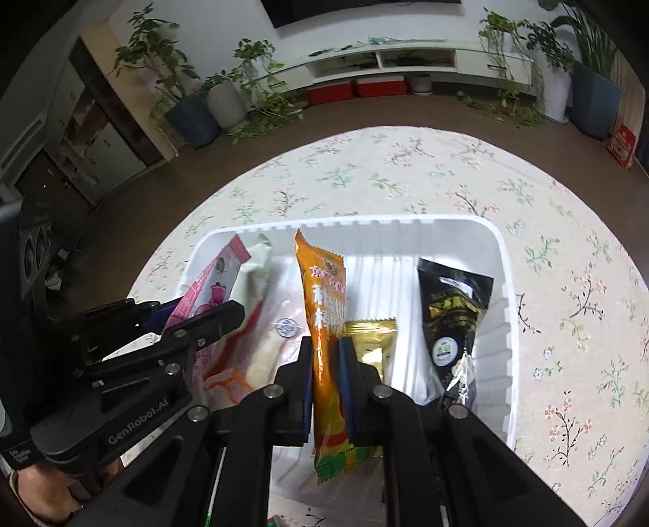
### How far is the surface at (142, 306) away from the surface at (510, 127)? [metres] Number only.
1.68

### What distance is the surface at (510, 127) from the camera at? [metres] Number only.
0.91

### Straight-line distance, the surface at (241, 209) to the surface at (141, 143)? [metres] Number only.
3.24

### In this picture, how far from the camera is the surface at (141, 143)? [metres] Number only.
2.08

### Which has the lower depth value, the surface at (142, 306) or the surface at (156, 150)?
surface at (142, 306)

### How far does the surface at (241, 209) lie from the point of view of this shot? [metres] Number only.
0.28

### In this picture, how far from the camera is the surface at (218, 179)? [metres] Number only.
1.46

